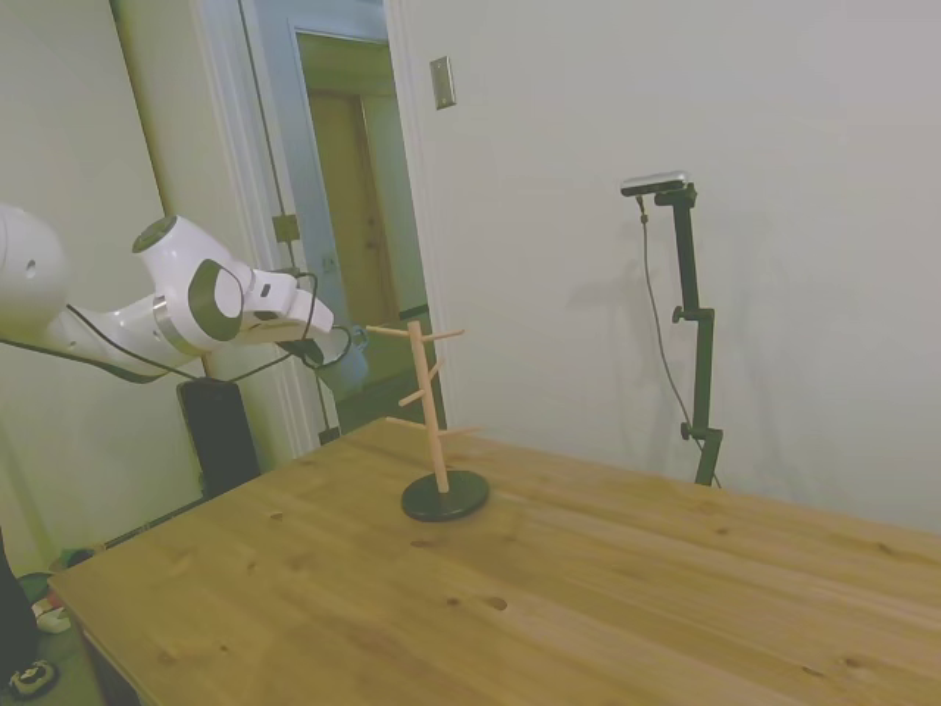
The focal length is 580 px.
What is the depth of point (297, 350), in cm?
94.3
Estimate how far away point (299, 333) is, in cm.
87.0
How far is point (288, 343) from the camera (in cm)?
92.6
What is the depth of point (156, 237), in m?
0.697
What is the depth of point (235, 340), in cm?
92.4
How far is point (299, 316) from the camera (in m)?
0.816
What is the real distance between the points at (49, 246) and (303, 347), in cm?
44.8
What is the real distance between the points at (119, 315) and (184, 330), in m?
0.097
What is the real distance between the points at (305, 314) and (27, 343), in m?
0.323
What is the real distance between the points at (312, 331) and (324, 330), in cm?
2.1
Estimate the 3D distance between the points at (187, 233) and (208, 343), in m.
0.142
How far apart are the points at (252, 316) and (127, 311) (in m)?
0.152
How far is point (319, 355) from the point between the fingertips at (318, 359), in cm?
1.6
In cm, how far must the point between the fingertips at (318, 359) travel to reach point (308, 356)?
3.2
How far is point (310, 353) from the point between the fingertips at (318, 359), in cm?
4.1
